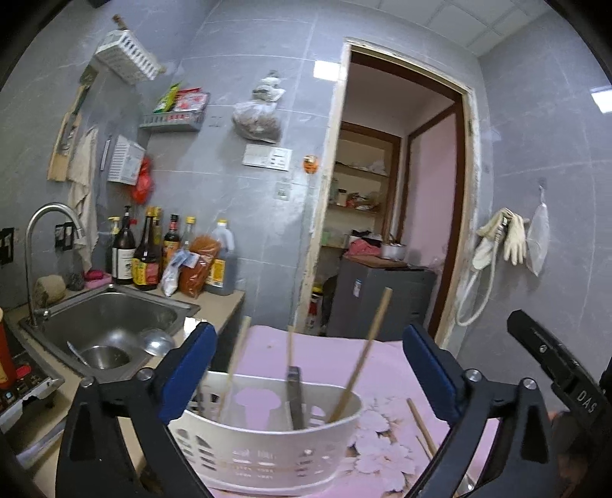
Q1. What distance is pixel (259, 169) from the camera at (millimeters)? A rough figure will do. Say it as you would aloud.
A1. Eight hundred two millimetres.

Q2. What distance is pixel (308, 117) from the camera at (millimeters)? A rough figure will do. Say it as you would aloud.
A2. Seven hundred eighty-nine millimetres.

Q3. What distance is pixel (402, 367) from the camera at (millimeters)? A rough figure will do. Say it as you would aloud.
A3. Four hundred fifty-four millimetres.

